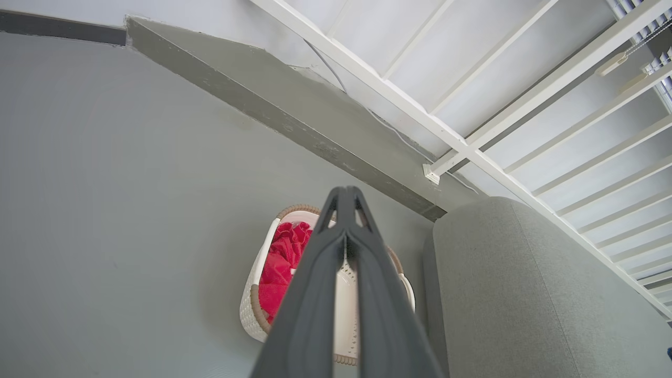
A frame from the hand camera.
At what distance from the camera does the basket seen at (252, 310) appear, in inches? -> 13 in
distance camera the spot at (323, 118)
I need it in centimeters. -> 80 cm
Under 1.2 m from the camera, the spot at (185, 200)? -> yes
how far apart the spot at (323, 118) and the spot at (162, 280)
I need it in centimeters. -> 58 cm
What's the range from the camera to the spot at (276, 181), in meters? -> 0.65 m
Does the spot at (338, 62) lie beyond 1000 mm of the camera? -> no
